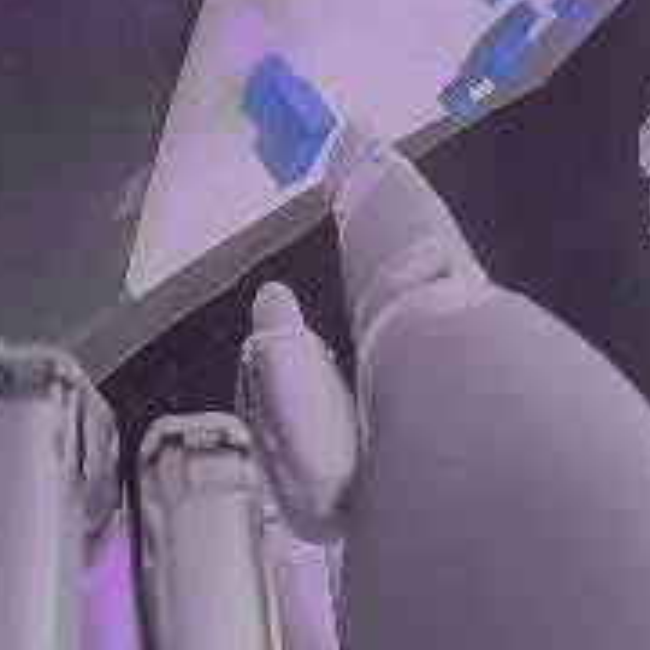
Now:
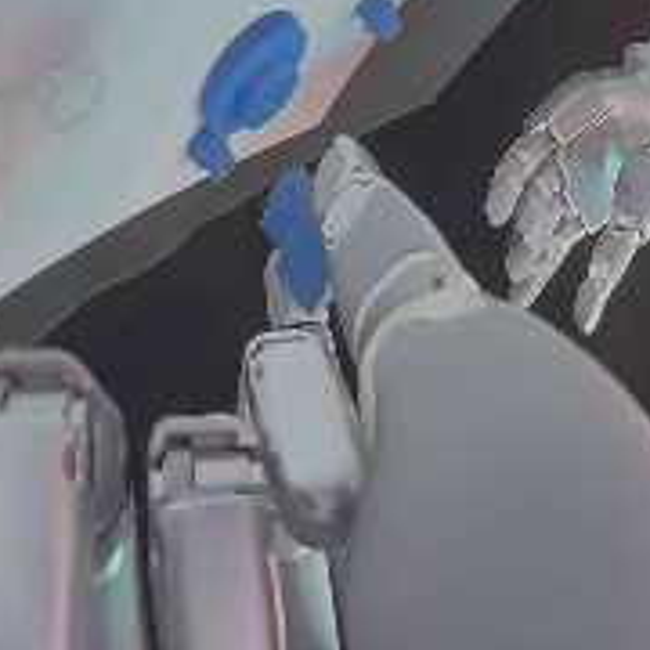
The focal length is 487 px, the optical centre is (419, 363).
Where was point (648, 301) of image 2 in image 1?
out of view
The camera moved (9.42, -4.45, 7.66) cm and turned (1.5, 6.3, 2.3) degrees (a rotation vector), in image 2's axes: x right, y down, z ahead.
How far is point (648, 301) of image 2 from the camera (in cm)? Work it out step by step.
Same point in image 1: out of view, so can't triangulate
Depth by eye ≈ 106.1 cm
